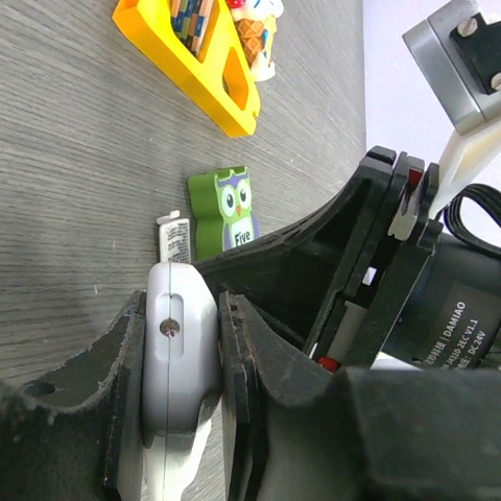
- Please report the left/right offset of the green owl block from the gripper. Measure in centimetres.
- 1.5 cm right.
- Forward distance along the gripper's pointing direction, fingertips to the green owl block (centimetres)?
- Approximately 11.0 cm.
